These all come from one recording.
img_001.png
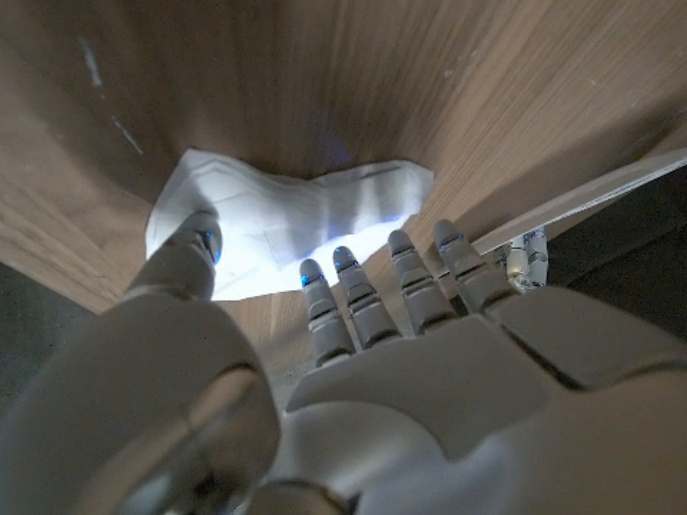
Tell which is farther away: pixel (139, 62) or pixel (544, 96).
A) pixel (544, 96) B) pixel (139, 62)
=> A)
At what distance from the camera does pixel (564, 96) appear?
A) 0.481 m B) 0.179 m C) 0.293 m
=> B)
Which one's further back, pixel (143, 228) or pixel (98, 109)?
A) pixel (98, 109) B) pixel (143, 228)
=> B)
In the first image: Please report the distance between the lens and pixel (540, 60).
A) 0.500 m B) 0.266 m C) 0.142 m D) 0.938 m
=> C)
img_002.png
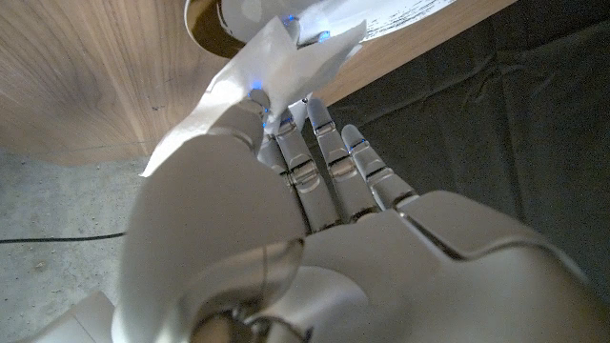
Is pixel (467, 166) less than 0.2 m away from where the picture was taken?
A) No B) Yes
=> A)
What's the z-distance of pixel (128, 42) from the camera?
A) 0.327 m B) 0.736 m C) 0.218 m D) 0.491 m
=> C)
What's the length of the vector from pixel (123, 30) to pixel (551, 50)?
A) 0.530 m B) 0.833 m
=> A)
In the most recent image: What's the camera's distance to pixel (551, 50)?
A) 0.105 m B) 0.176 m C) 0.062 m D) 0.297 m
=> D)
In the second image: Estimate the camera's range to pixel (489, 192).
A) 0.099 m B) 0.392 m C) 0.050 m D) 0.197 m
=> B)
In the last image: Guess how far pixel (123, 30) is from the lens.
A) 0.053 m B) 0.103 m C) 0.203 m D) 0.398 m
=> C)
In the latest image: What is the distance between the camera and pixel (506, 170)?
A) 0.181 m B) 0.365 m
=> B)
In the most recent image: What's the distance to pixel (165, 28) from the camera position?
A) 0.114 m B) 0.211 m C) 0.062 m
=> B)
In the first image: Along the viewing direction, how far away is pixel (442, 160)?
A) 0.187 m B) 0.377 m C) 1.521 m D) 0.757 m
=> A)
